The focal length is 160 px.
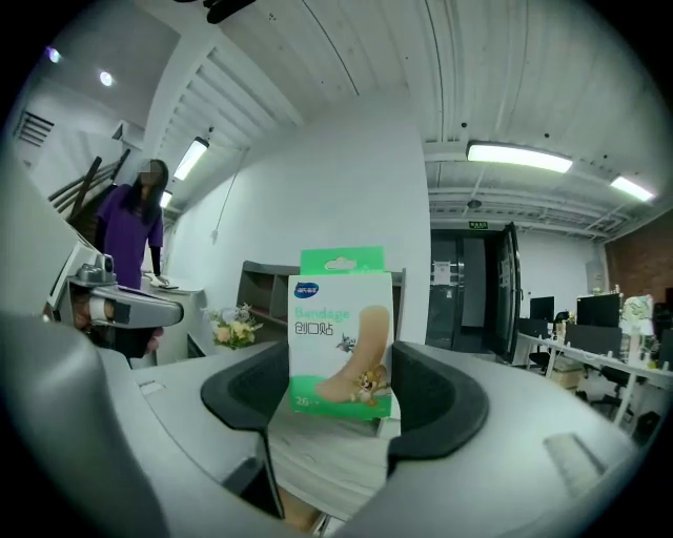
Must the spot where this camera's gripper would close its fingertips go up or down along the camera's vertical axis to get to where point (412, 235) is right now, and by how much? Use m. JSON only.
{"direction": "up", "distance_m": 0.178}

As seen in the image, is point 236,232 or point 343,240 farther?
point 236,232

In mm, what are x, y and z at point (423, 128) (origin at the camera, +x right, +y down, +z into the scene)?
(863, -1397, 1186)

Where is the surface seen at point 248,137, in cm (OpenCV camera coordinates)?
(-112.5, -163.7, 151.5)

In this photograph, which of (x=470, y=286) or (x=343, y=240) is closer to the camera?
(x=343, y=240)

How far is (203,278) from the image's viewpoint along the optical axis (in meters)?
1.388

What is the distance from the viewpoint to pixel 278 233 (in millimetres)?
963

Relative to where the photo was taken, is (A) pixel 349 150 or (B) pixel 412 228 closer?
(B) pixel 412 228

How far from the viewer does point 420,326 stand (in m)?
0.523

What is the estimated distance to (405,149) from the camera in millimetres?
688

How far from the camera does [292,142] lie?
3.844 feet

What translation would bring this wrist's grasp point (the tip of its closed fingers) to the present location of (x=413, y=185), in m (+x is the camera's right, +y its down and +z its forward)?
(0.353, -0.423, 0.531)

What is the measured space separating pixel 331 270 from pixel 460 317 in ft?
11.045

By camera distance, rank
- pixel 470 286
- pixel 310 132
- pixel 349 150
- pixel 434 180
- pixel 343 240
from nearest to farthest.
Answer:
pixel 343 240, pixel 349 150, pixel 310 132, pixel 434 180, pixel 470 286

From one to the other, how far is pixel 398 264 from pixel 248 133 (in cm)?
227.5

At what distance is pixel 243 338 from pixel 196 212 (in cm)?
288.8

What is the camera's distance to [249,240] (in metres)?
1.103

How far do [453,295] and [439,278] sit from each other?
41.9 cm

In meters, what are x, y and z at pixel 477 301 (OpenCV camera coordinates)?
(2.646, 0.654, 2.393)

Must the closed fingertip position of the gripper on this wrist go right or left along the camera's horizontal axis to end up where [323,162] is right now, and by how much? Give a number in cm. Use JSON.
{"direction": "left", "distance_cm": 8.7}

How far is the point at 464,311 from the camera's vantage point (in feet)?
8.135

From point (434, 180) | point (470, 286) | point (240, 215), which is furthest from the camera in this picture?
point (470, 286)

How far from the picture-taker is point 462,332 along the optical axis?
7.923 feet

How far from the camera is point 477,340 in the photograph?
223.7cm

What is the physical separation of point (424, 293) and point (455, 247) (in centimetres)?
293.8

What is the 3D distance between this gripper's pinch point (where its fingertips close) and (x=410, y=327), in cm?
54.1

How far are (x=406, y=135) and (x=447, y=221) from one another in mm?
2371
